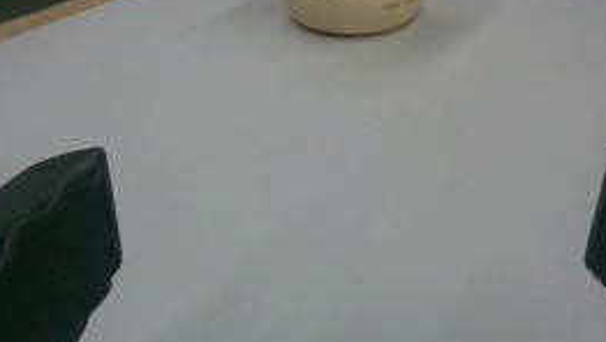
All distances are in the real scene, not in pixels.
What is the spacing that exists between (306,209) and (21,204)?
156 mm

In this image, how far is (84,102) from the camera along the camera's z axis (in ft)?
1.015

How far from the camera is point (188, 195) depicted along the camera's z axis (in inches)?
9.17

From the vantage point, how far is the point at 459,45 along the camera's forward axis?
1.105ft

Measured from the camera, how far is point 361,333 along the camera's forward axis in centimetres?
16.8

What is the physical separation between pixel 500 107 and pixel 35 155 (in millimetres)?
250

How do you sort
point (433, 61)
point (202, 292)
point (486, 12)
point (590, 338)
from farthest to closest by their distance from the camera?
point (486, 12) → point (433, 61) → point (202, 292) → point (590, 338)

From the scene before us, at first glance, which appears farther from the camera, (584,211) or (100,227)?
(584,211)

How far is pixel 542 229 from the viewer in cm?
20.0

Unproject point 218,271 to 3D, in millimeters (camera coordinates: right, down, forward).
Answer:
(-33, 39, 195)

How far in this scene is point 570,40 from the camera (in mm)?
334

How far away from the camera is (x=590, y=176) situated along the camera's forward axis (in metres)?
0.224

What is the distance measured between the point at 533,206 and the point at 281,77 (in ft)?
0.562

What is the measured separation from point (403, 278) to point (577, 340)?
6.1 centimetres

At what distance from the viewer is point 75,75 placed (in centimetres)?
33.9

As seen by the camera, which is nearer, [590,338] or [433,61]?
[590,338]

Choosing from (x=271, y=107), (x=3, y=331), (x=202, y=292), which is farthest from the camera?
(x=271, y=107)

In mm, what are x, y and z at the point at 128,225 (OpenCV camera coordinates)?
(-76, 24, 220)

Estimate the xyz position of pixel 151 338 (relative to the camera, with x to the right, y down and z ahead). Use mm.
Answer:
(-52, 58, 173)

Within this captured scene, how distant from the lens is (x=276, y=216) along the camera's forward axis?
0.218m

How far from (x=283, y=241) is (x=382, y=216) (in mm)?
44

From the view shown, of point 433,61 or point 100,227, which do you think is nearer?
point 100,227
